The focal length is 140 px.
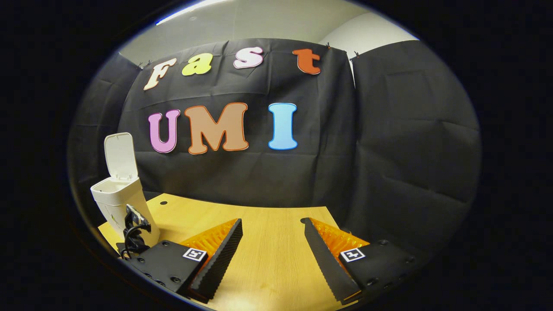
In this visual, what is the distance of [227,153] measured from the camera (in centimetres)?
69.7

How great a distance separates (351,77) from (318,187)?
0.860 metres

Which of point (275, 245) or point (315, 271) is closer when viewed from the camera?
point (315, 271)

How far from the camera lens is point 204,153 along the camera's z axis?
690 millimetres

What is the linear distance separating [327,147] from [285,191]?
1.156ft

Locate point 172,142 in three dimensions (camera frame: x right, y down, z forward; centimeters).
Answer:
(-59.3, -18.0, 66.6)

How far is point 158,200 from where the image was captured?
626 millimetres

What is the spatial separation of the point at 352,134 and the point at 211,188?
2.874ft

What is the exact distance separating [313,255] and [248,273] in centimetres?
19.7

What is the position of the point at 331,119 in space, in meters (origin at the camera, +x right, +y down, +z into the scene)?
(0.320, -0.319, 0.705)

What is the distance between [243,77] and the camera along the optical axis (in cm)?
63.5

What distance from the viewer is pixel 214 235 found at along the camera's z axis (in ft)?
0.339

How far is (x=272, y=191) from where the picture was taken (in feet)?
2.437

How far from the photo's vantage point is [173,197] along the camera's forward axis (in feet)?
2.301

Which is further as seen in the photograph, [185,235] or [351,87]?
[351,87]

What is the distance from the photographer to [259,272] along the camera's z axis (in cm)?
27.3

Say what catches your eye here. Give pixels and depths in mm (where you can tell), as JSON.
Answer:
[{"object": "wooden table", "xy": [268, 259], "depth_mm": 329}, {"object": "white desktop bin", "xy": [119, 198]}]

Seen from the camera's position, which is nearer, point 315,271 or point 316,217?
point 315,271
